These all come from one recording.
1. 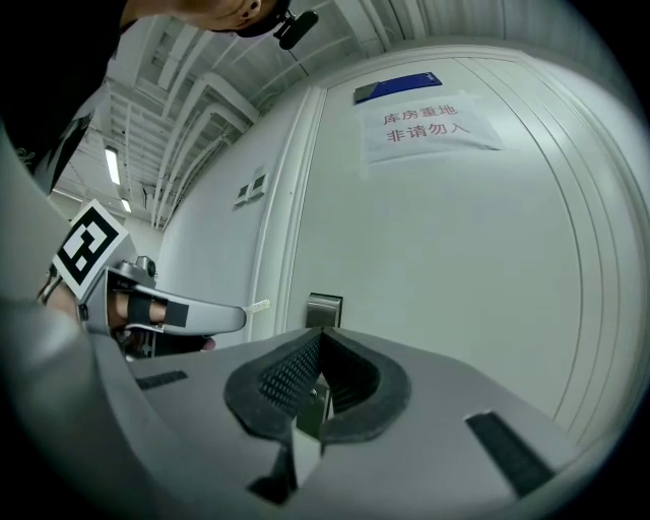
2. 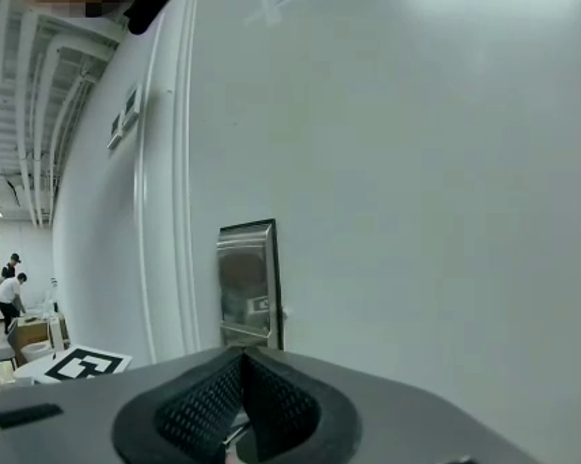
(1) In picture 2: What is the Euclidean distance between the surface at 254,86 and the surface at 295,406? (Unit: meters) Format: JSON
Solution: {"result_m": 0.273}
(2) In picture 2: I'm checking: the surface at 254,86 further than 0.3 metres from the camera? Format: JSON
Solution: {"result": false}
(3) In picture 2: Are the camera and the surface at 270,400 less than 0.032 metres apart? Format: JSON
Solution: {"result": false}
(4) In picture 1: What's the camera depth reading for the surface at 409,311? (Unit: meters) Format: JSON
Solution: {"result_m": 0.209}
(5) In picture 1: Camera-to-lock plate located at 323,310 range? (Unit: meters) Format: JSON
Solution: {"result_m": 0.273}
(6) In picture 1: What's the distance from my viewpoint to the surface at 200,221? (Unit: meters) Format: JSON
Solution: {"result_m": 0.883}
